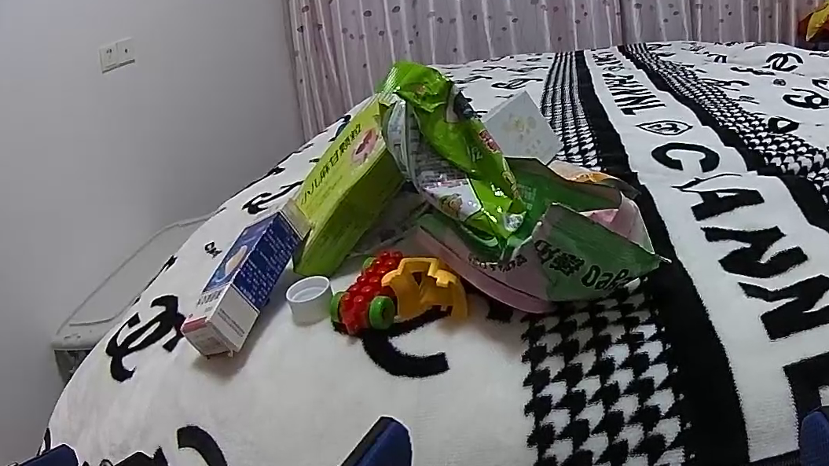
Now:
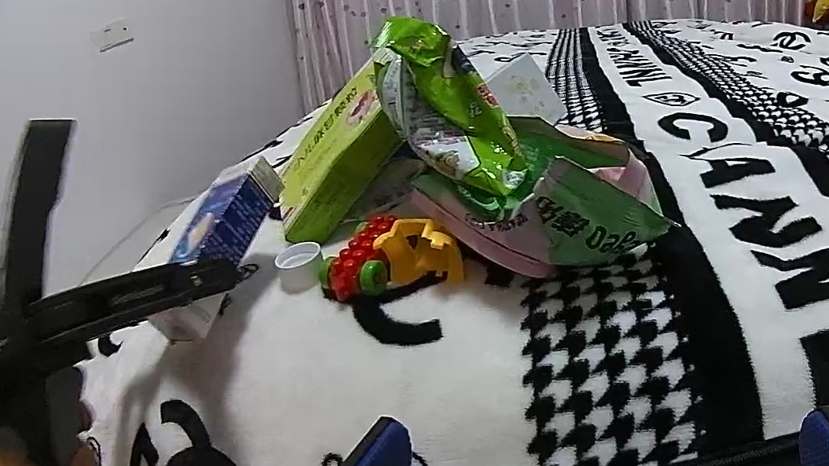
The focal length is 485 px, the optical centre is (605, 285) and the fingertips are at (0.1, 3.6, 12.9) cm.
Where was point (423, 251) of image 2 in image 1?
[427, 287]
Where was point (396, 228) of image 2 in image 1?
[403, 266]
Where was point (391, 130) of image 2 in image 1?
[396, 169]
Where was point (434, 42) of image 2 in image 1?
[438, 87]
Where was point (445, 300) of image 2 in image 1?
[451, 334]
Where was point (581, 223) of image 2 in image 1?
[576, 263]
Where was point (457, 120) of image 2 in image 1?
[459, 164]
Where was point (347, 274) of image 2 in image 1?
[357, 309]
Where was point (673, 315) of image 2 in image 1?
[664, 347]
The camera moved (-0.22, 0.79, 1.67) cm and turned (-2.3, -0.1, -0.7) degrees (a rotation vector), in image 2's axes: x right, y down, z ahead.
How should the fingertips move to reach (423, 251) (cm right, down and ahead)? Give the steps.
In image 1: (427, 287)
Lens distortion: too large to triangulate
Estimated depth ≈ 25.1 cm
Right of the camera ≈ -10.0 cm
Down from the camera ≈ -1.9 cm
Offset = (right, down, depth) − fingertips = (-10.0, -1.9, 25.1) − (0.1, 3.6, 12.9) = (-10.1, -5.5, 12.2) cm
Between the fingers? no
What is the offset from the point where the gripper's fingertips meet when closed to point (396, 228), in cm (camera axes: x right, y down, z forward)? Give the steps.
In image 1: (403, 266)
Lens distortion: too large to triangulate
Estimated depth ≈ 24.2 cm
Right of the camera ≈ -11.2 cm
Down from the camera ≈ -3.1 cm
Offset = (right, down, depth) − fingertips = (-11.2, -3.1, 24.2) − (0.1, 3.6, 12.9) = (-11.3, -6.7, 11.3) cm
Between the fingers? no
